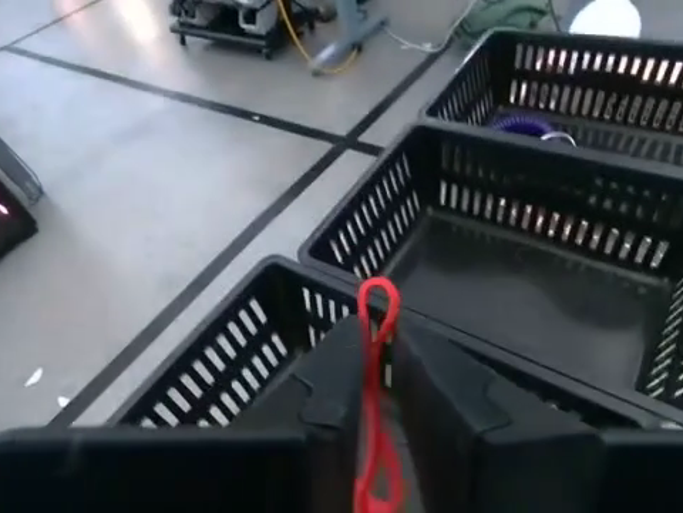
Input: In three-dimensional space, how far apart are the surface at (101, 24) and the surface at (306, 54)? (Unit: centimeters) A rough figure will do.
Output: 220 cm
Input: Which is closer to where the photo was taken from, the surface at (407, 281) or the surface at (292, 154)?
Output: the surface at (407, 281)
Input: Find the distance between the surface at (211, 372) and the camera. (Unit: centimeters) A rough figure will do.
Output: 19 cm
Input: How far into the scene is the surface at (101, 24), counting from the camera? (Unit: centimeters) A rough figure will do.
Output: 385 cm
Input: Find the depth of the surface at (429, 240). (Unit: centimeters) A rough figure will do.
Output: 27 cm
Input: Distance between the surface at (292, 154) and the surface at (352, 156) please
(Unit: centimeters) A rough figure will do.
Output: 29 cm
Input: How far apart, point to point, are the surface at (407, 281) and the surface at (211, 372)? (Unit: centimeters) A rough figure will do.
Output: 12 cm
